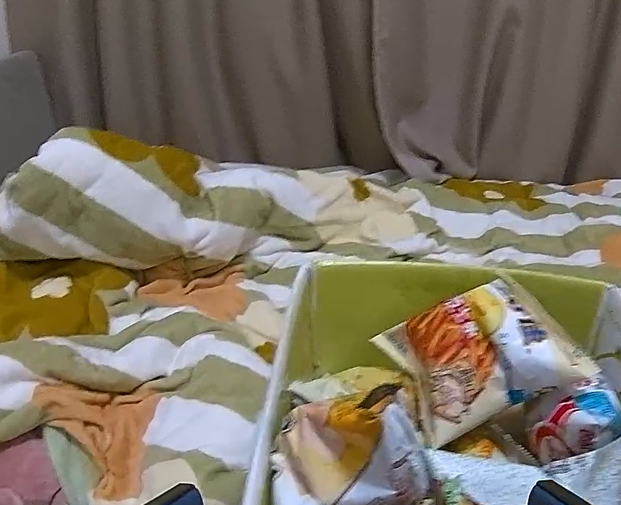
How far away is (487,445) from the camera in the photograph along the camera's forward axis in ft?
1.085

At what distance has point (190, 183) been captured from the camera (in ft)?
3.048

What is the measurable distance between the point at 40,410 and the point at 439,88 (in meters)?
1.144

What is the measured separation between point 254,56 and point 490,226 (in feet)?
2.457

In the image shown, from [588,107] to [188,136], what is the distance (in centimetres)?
111.6

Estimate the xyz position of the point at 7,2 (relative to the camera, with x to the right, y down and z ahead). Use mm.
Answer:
(-847, -742, 1230)

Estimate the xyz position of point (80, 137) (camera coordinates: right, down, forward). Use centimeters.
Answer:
(-36.8, -19.8, 80.7)

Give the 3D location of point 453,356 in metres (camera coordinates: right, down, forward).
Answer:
(0.089, 0.063, 0.324)

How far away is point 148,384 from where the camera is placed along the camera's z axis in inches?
26.99

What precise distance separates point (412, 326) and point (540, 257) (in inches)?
30.03

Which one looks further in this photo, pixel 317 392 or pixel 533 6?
pixel 533 6

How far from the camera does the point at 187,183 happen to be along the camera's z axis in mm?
918

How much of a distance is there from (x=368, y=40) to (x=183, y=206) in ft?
2.156

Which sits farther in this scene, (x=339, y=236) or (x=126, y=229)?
(x=339, y=236)

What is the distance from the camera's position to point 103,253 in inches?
33.60

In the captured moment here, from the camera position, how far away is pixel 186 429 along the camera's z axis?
1.953 feet

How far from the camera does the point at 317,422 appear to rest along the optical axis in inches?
9.41

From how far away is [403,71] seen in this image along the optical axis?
4.147 feet

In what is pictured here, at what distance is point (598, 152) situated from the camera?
54.06 inches

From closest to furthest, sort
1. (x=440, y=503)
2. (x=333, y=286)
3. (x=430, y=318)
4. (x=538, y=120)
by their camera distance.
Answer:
(x=440, y=503) → (x=430, y=318) → (x=333, y=286) → (x=538, y=120)

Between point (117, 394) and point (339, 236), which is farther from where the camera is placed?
point (339, 236)

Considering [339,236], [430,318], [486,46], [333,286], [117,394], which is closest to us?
[430,318]

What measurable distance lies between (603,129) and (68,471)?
1483 mm
